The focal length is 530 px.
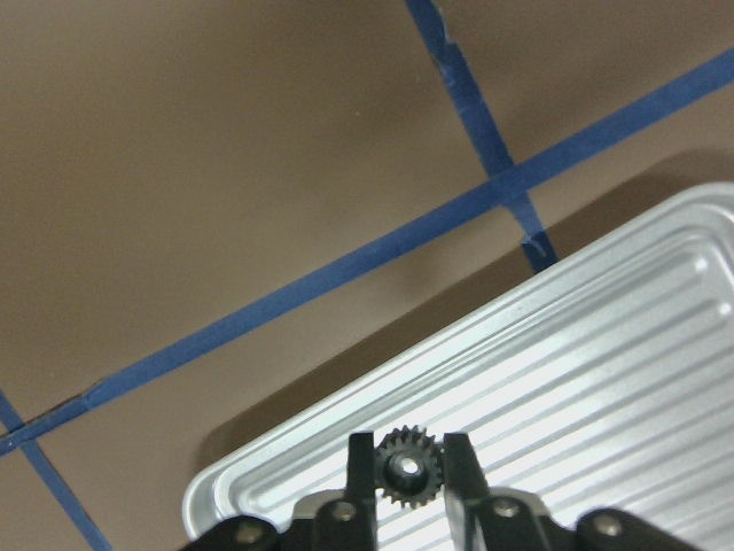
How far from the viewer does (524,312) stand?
202mm

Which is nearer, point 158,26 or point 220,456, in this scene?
point 158,26

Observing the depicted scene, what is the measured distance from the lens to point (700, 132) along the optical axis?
0.593 feet

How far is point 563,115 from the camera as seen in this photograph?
185mm

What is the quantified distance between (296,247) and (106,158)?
3.25 inches

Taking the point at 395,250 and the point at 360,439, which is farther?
the point at 395,250

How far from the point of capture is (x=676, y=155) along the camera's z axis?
184 millimetres

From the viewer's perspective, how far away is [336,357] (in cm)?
21.7

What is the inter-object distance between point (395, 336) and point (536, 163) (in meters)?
0.084

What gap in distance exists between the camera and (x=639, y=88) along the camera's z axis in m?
0.180

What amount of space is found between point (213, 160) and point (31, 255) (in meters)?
0.092

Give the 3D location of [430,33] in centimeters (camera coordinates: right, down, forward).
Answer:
(2.1, -8.3, 18.4)

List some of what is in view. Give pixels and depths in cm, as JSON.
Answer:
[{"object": "ribbed silver tray", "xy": [596, 389], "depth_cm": 20.6}]

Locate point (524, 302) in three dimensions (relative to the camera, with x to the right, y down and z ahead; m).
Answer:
(0.058, 0.010, 0.201)

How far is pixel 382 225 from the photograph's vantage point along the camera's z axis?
0.202 metres

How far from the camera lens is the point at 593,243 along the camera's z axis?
190 mm

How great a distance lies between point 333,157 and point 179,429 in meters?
0.137
